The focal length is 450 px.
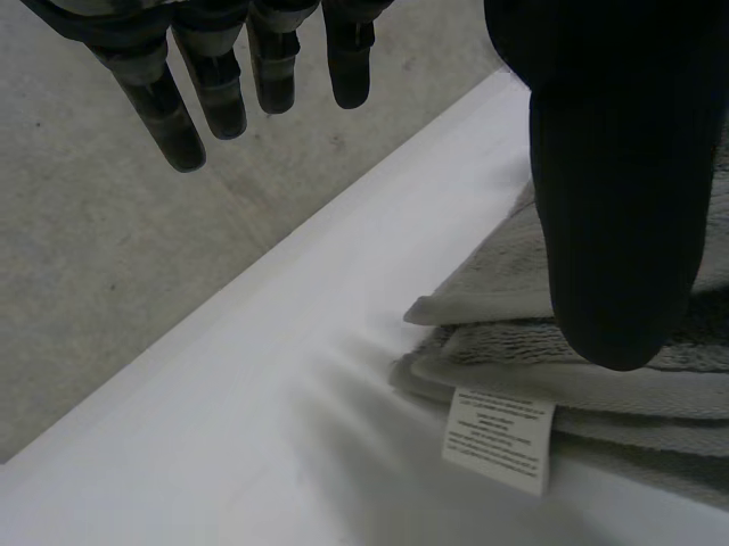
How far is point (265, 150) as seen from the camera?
714 mm

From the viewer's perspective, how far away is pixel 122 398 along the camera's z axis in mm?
539

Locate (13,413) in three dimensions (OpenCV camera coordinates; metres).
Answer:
(-0.472, 0.183, 0.593)

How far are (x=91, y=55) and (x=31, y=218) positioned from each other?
0.234m

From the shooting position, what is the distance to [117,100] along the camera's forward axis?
614 mm

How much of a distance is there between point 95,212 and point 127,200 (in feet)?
0.143

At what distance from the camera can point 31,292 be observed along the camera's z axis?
23.20 inches

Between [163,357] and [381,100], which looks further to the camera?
[381,100]

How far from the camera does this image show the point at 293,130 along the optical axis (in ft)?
2.395

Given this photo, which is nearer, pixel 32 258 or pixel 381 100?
pixel 32 258

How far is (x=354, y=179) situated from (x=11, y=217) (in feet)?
1.631

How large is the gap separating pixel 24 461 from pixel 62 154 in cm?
39.7

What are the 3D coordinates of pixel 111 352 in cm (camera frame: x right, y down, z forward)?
(-36.7, 10.9, 64.0)

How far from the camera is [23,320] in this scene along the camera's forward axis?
0.588 m

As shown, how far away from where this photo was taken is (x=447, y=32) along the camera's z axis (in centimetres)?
84.5

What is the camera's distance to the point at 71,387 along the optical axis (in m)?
0.621

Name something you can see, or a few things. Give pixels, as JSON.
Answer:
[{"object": "small white rectangular fabric label", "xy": [499, 438]}, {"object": "table", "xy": [228, 431]}, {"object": "towel", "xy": [684, 387]}]
